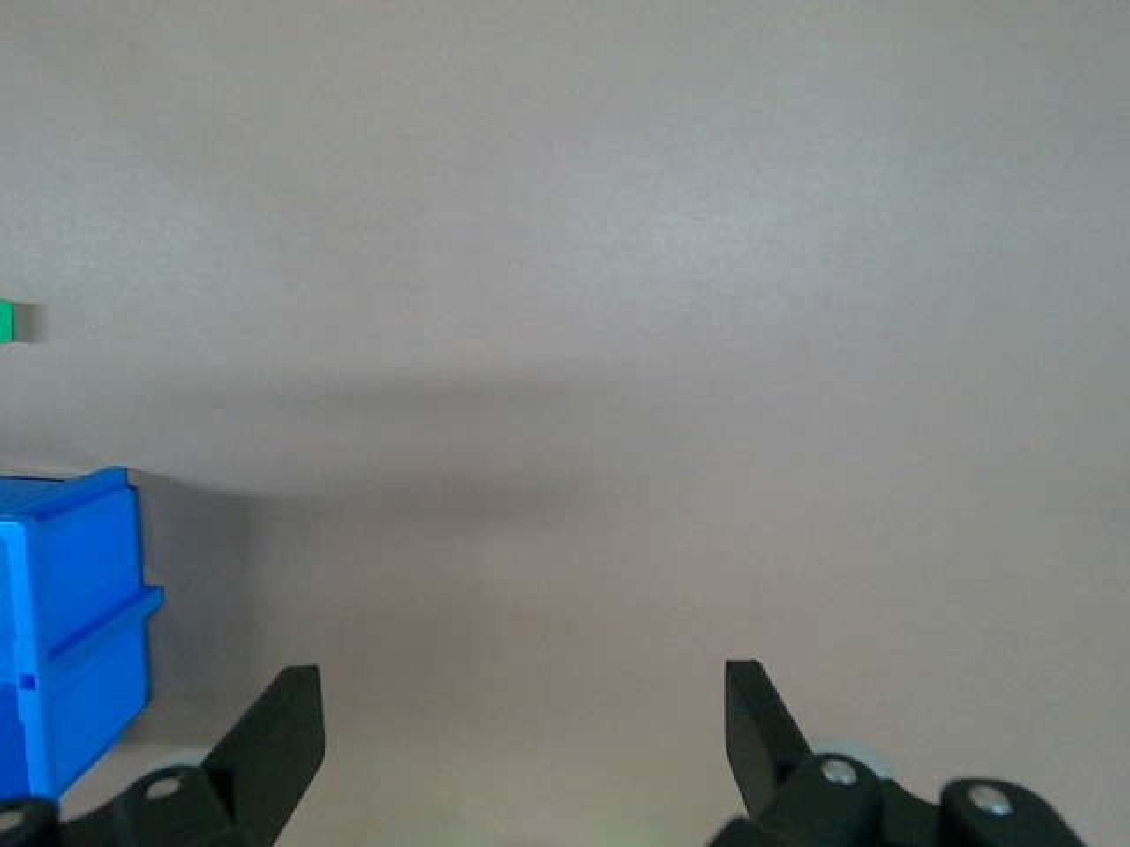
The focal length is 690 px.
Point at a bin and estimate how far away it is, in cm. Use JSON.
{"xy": [62, 618], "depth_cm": 53.5}
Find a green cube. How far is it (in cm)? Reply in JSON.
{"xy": [6, 320], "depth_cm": 59.1}
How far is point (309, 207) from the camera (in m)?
0.568
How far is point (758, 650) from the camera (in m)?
0.630
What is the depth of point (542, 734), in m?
0.658
